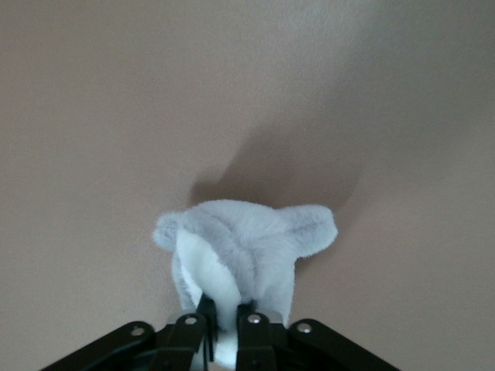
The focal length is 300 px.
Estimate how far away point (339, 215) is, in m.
0.202
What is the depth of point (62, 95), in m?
0.207
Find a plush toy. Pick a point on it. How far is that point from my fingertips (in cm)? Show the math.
Where the fingertips would meet: pixel (229, 295), depth ≈ 16.4 cm
Plush toy: pixel (236, 249), depth ≈ 14.5 cm
Forward = object depth − fingertip depth = 14.5 − 16.4 = -1.9 cm
Right of the fingertips ≈ 0.4 cm
Down from the fingertips ≈ -2.9 cm
Total distance = √(forward² + right² + down²) = √((-1.9)² + 0.4² + (-2.9)²) = 3.5 cm
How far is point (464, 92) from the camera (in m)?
0.178
